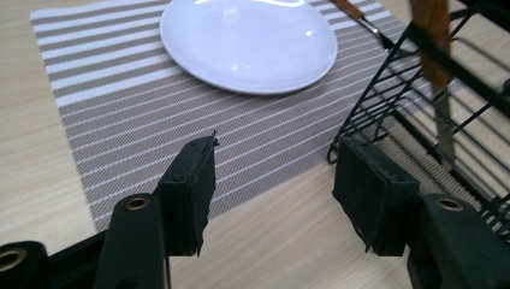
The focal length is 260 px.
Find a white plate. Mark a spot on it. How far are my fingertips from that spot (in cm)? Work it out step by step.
Where the fingertips would meet: at (277, 161), depth ≈ 11.4 cm
White plate: at (255, 45), depth ≈ 30.4 cm
Ahead = object depth - fingertip depth = 30.4 - 11.4 = 19.0 cm
Right of the fingertips ≈ -0.9 cm
Down from the fingertips ≈ -12.3 cm
Straight-line distance = √(ahead² + right² + down²) = √(19.0² + (-0.9)² + (-12.3)²) = 22.7 cm
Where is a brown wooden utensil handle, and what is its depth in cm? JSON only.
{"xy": [356, 13], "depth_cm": 36.5}
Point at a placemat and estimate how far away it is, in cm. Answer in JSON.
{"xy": [137, 107], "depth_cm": 23.9}
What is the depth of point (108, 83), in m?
0.250
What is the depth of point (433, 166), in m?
0.249
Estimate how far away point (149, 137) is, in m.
0.224
